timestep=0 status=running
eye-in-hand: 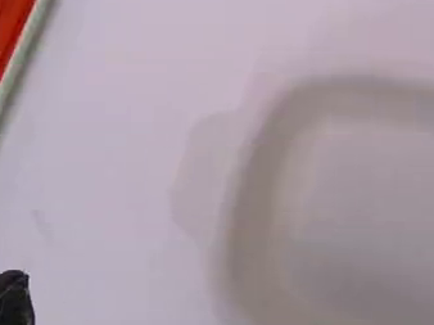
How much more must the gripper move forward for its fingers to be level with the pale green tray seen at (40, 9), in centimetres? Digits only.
23.7
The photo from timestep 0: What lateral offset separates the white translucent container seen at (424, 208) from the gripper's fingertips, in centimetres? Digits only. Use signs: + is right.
7.7
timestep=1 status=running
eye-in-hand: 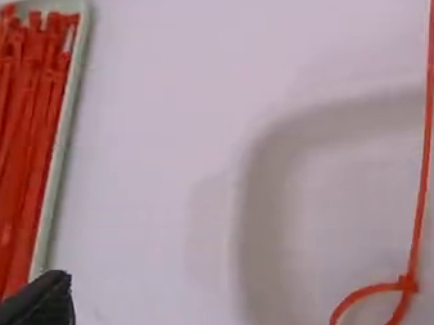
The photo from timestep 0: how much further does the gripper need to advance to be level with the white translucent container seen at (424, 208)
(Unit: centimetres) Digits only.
14.0
